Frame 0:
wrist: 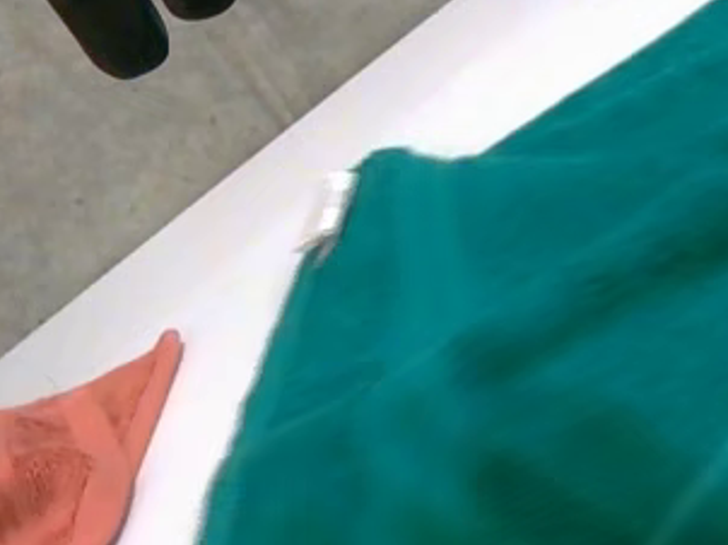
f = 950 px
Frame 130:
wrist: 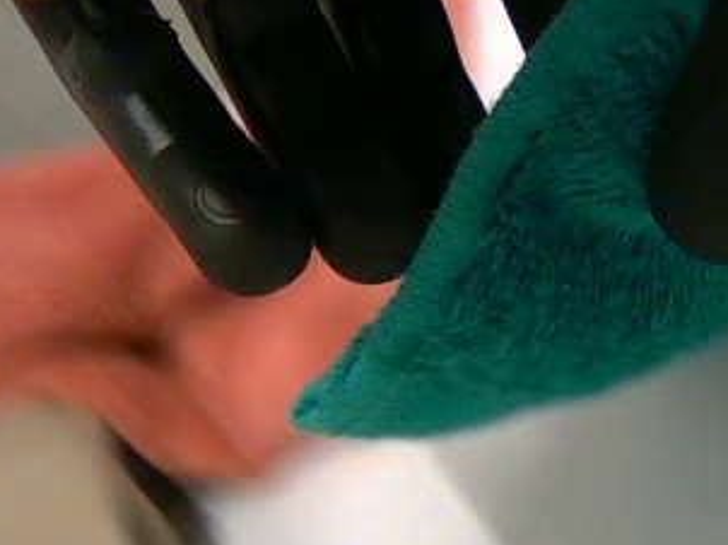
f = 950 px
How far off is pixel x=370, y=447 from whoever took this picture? I'd say 0.246 m.
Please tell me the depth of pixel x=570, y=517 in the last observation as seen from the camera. Its depth is about 0.182 m.
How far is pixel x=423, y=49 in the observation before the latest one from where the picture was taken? Maybe 0.686 m.
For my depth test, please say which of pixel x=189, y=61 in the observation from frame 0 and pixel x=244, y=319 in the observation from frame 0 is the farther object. Farther: pixel x=189, y=61 in the observation from frame 0
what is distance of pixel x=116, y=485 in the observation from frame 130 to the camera I'd estimate 0.262 m.
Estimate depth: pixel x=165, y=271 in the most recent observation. Roughly 0.301 m from the viewpoint.
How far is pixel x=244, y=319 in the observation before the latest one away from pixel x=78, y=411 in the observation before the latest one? I'd say 0.083 m.
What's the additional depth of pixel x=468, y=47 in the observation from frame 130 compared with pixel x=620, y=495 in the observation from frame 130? 0.165 m, approximately.
